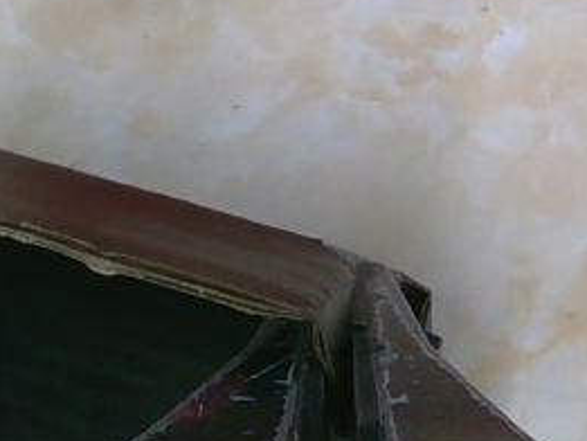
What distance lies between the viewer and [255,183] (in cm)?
23.9

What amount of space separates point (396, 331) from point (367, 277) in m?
0.025

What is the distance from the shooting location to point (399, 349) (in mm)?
107

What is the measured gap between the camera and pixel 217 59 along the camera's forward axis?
0.252 m

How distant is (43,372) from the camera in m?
0.228

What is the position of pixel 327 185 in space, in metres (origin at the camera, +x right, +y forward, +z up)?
(0.009, 0.233, 0.009)

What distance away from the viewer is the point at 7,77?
0.879 feet

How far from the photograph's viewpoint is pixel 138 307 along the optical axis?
0.747 ft

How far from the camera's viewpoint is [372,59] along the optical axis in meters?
0.240

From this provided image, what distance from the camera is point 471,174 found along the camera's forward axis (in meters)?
0.224

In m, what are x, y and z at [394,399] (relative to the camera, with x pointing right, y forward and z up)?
(0.010, 0.093, -0.017)

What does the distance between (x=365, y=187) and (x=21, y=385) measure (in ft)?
0.297

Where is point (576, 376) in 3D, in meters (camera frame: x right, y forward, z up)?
(0.061, 0.205, -0.033)

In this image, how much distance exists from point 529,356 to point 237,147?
0.286 feet

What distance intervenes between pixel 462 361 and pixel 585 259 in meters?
0.035

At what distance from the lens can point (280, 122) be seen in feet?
0.793
